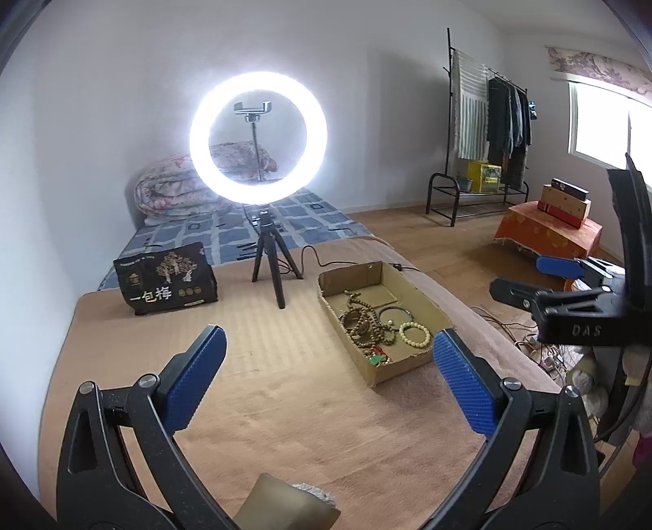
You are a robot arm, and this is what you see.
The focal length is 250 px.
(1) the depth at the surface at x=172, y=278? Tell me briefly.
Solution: I'd say 0.48 m.
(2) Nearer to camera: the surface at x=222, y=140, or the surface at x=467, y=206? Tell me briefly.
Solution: the surface at x=222, y=140
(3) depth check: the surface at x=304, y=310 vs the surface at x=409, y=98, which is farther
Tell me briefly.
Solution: The surface at x=409, y=98 sits farther back.
